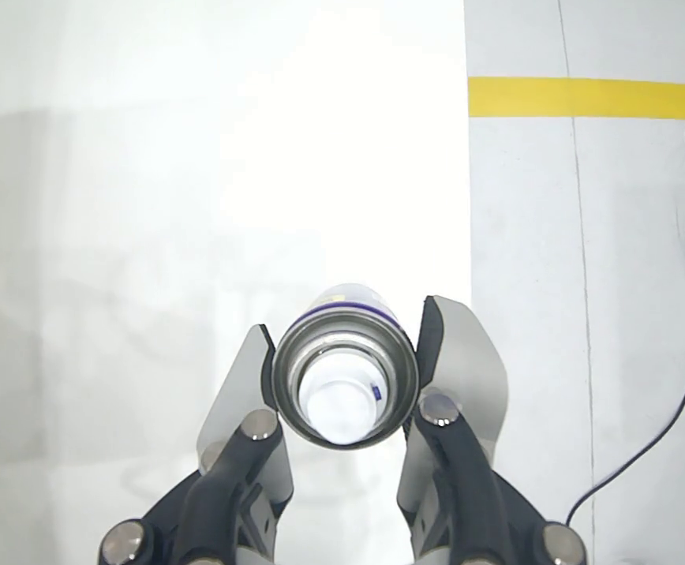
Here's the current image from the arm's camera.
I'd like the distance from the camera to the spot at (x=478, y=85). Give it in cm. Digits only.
91

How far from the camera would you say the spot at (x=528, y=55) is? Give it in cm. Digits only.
95

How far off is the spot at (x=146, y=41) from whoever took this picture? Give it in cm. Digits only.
26

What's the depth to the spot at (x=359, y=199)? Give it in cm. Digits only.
26

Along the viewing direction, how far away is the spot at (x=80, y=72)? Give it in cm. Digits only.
26

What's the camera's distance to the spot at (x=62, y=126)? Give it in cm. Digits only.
26

